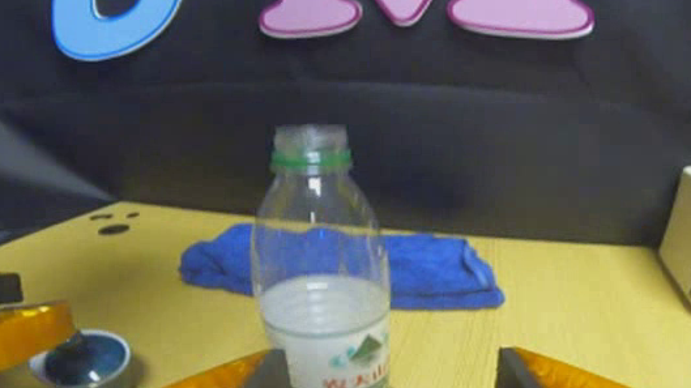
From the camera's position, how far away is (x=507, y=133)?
1.529ft

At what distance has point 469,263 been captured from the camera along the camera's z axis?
414 millimetres

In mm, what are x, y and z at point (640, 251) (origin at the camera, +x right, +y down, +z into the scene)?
(408, 89, 466)

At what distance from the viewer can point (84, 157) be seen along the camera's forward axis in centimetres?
62.3

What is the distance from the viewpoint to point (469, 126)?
1.552 feet

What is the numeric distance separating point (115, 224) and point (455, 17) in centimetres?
58.2

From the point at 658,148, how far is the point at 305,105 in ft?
1.508

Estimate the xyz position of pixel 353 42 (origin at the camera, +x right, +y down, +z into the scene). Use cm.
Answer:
(0.6, -20.1, 45.7)

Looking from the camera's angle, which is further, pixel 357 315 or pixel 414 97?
pixel 414 97

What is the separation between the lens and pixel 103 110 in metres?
0.594

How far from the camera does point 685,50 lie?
351 millimetres

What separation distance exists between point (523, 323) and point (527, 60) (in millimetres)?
324

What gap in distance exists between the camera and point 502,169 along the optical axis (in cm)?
48.9

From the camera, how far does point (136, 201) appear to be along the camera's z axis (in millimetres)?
667

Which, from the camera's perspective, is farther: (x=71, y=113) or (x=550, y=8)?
(x=71, y=113)

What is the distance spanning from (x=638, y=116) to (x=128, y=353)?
582 millimetres

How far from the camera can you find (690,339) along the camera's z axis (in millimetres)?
270

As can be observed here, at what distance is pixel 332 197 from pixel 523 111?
1.206 feet

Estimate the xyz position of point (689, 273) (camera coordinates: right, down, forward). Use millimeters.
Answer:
(382, 100, 339)

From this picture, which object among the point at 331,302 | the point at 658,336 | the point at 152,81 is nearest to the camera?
the point at 331,302

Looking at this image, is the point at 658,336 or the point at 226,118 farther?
the point at 226,118

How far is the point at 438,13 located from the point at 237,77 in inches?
10.53

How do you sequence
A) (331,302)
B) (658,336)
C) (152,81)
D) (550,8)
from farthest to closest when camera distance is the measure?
(152,81), (550,8), (658,336), (331,302)
